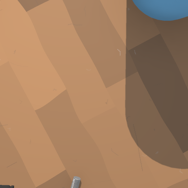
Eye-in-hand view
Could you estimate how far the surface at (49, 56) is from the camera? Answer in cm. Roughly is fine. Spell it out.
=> Nineteen centimetres.
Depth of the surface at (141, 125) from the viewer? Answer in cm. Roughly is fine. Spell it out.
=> Twenty centimetres.
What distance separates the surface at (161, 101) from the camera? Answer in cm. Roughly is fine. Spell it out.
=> Twenty centimetres.
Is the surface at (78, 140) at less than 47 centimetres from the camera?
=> Yes.
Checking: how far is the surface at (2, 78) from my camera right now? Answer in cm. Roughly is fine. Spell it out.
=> Nineteen centimetres.
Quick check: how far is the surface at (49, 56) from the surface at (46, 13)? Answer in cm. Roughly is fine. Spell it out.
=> Three centimetres.
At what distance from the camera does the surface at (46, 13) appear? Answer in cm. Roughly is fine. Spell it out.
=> Nineteen centimetres.
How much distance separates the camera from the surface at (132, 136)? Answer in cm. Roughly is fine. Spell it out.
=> Twenty centimetres.
